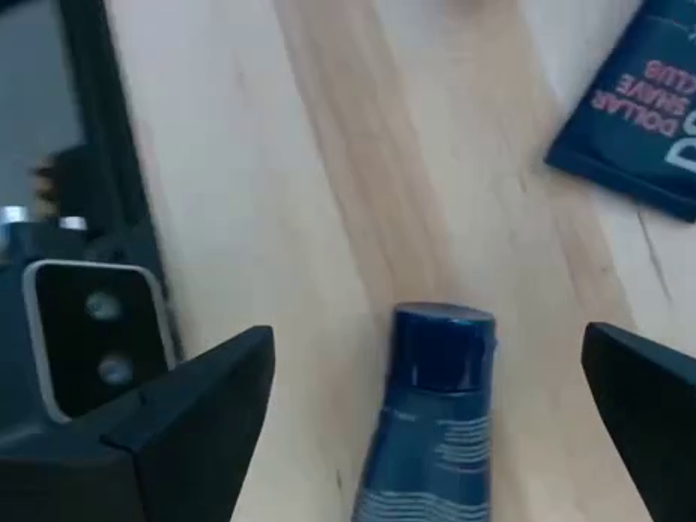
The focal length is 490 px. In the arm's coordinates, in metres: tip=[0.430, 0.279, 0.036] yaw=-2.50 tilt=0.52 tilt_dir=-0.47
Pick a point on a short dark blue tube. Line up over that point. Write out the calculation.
Short dark blue tube: pixel (427, 414)
Where the gripper would land: (450, 352)
Offset right in the picture ≈ -0.006 m
Offset up in the picture ≈ -0.016 m
Picture right, in the arm's axes = (cos(yaw), sin(yaw)) = (cos(-2.50), sin(-2.50)) = (-0.801, -0.598)
Picture up, in the arm's axes = (-sin(yaw), cos(yaw)) = (0.598, -0.801)
Move = offset right × picture right + offset up × picture up = -0.006 × (-0.801, -0.598) + (-0.016) × (0.598, -0.801) = (-0.005, 0.016) m
Target = tip + move = (0.430, 0.279) + (-0.005, 0.016) = (0.425, 0.295) m
Distance to move = √((-0.005)² + 0.016²) = 0.017 m
Lined up already (within 0.02 m)? 0.017 < 0.02, so yes
